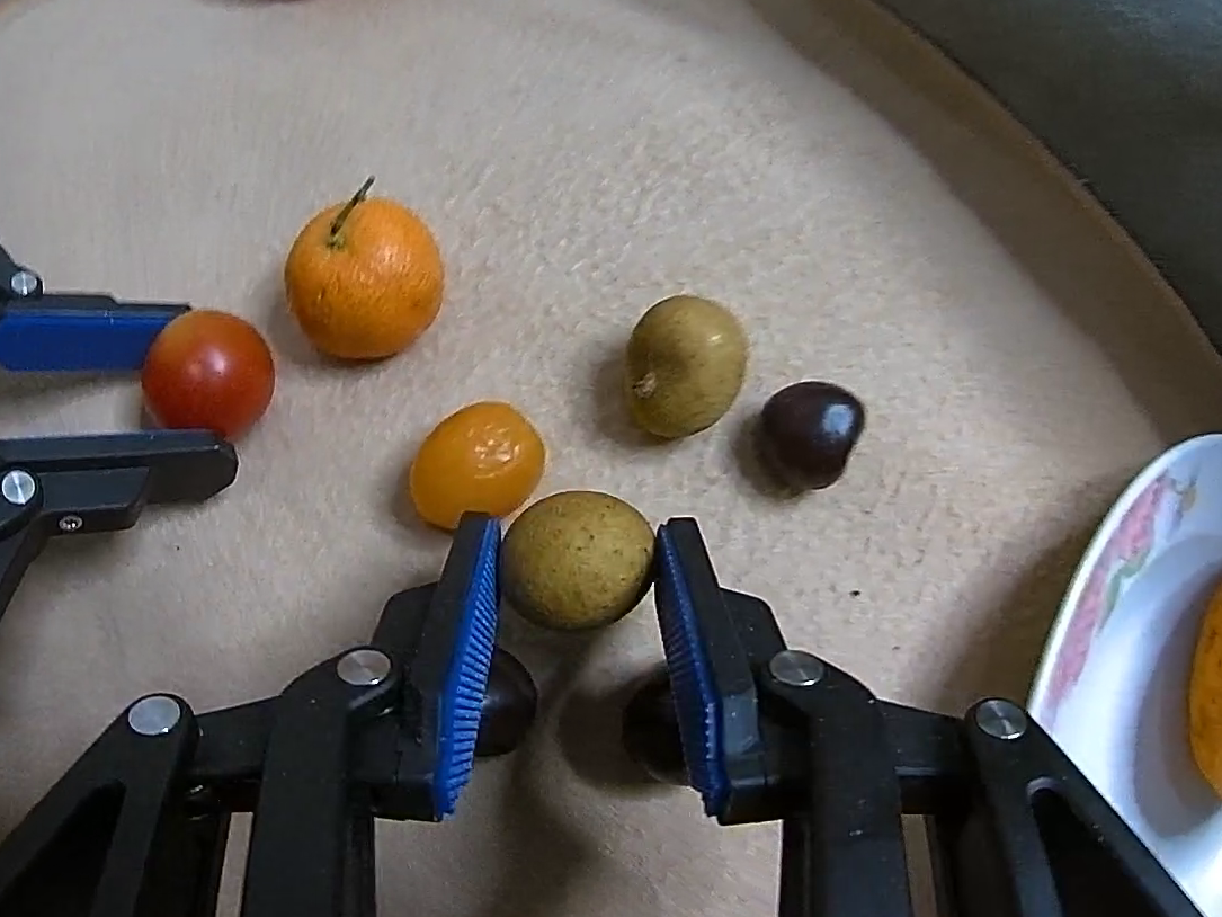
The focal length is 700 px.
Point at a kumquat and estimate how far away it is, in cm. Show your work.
Location: (474, 461)
Endpoints: (406, 483), (544, 445)
Apparent size = sqrt((544 - 406)^2 + (483 - 445)^2) = 143 px
Actual size ≈ 2.9 cm
Depth = focal length * actual size / apparent size = 700 * 2.9 / 143 = 14.2 cm
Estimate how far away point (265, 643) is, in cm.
12.9
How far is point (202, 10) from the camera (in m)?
0.21
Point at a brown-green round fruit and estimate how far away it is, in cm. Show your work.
Location: (577, 573)
Endpoints: (578, 490), (578, 632)
Apparent size = 632 - 490 = 142 px
Actual size ≈ 2.4 cm
Depth = focal length * actual size / apparent size = 700 * 2.4 / 142 = 11.8 cm
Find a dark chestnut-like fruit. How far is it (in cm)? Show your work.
Location: (812, 430)
Endpoints: (784, 468), (837, 387)
Apparent size = sqrt((837 - 784)^2 + (468 - 387)^2) = 97 px
Actual size ≈ 2.0 cm
Depth = focal length * actual size / apparent size = 700 * 2.0 / 97 = 14.4 cm
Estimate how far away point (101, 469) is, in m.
0.11
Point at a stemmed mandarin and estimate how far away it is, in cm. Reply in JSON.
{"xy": [362, 282], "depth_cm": 14.0}
